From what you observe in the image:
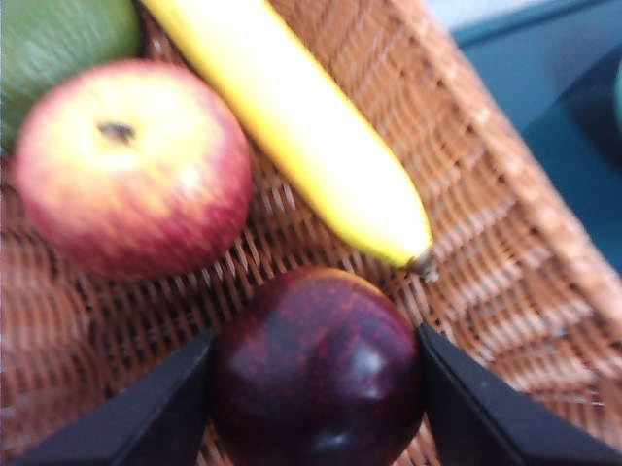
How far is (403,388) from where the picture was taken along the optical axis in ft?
0.33

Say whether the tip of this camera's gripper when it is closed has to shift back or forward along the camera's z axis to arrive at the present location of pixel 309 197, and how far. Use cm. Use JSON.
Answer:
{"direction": "forward", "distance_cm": 4.4}

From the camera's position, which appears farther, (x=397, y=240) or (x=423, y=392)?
(x=397, y=240)

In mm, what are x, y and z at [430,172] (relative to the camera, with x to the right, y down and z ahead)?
(43, -24, 172)

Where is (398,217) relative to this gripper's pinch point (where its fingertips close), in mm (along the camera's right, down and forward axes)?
(27, -35, 28)

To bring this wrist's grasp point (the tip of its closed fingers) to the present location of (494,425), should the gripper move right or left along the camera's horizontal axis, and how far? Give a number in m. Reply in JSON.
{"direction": "right", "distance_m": 0.029}

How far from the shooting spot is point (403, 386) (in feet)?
0.33

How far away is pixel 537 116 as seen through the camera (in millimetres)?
228

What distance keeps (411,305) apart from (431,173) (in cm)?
5.4

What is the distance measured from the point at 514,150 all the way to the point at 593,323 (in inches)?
2.35

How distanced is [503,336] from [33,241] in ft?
0.58

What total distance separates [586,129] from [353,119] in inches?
5.55

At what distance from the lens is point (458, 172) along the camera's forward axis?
6.36 inches

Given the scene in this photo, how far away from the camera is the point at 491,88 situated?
23.2 cm

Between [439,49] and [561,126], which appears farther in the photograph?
[561,126]

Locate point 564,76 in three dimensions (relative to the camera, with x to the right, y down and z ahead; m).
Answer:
(0.132, -0.085, 0.239)

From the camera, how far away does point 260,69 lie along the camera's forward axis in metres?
0.16

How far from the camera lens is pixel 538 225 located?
0.466 feet

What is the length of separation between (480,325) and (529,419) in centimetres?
9.6

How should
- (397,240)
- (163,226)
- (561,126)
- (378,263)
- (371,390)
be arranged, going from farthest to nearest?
(561,126), (378,263), (397,240), (163,226), (371,390)

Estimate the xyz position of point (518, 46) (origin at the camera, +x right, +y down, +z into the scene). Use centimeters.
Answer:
(11.0, -10.3, 24.4)

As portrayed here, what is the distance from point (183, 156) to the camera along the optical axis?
0.414 ft

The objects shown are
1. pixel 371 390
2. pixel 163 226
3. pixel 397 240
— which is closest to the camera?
pixel 371 390

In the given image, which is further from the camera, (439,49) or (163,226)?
(439,49)

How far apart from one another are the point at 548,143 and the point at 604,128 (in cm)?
3.3

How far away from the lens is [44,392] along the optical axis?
13.9 centimetres

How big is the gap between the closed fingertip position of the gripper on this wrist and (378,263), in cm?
7.0
